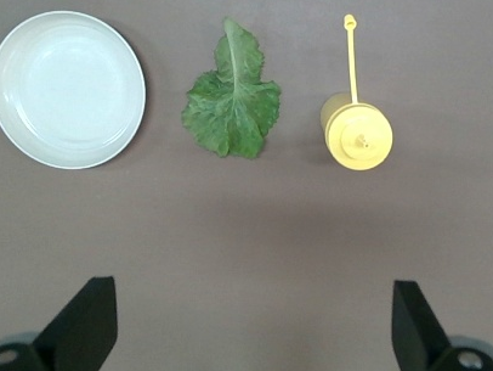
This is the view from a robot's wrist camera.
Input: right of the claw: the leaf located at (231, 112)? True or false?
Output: false
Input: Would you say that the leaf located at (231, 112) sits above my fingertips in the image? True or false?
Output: true
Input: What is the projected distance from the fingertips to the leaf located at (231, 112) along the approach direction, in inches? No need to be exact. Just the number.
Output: 17
